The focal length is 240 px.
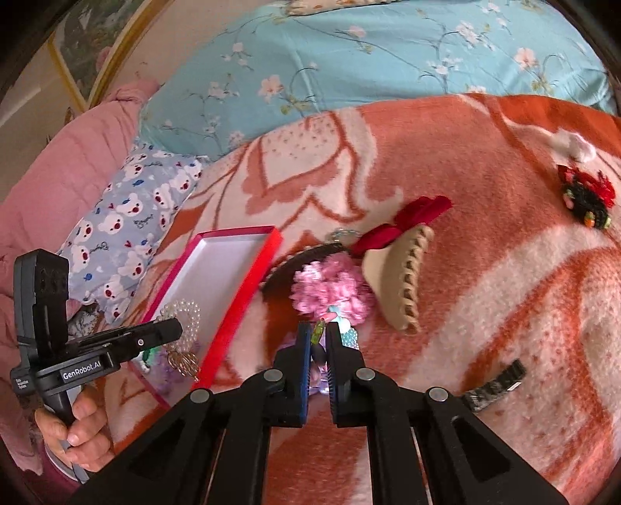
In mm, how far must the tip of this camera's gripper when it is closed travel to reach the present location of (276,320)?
152

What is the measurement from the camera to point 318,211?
1.194ft

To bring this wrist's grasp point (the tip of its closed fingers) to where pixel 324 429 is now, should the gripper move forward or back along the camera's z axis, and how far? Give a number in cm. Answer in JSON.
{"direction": "forward", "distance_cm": 3.2}

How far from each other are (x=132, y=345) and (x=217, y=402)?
0.122 m

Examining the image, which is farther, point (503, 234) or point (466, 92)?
point (466, 92)

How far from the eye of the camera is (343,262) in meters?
0.249

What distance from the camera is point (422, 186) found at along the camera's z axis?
0.289m

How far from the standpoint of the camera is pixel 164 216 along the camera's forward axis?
556 millimetres

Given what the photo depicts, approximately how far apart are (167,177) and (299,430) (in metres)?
0.677

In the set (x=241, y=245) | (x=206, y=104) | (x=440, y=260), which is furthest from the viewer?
(x=206, y=104)

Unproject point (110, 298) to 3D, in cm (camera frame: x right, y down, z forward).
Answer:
(-50.2, 7.7, 42.2)

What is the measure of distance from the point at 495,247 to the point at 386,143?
0.276m

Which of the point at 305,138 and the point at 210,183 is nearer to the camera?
the point at 305,138

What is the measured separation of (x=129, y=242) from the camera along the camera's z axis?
45.9 cm

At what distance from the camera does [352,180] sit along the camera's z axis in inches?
14.69

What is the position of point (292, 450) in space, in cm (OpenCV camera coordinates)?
(-1.9, 15.7, 16.1)

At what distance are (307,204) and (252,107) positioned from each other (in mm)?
320

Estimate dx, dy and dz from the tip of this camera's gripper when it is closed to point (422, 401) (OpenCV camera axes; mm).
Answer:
(36, 10, -62)

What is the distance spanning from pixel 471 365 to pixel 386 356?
72 millimetres

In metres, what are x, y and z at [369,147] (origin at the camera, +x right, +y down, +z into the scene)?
(0.097, -0.213, 0.382)

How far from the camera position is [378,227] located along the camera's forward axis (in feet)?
0.945

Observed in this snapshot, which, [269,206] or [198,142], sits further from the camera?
[198,142]

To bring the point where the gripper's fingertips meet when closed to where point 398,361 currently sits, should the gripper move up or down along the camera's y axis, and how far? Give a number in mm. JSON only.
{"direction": "down", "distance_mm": 40}

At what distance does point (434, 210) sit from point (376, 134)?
233 millimetres

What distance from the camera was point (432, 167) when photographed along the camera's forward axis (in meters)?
0.293

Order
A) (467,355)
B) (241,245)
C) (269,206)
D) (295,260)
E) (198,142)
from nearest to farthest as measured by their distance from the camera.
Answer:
(467,355) < (295,260) < (241,245) < (269,206) < (198,142)

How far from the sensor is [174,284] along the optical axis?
0.392m
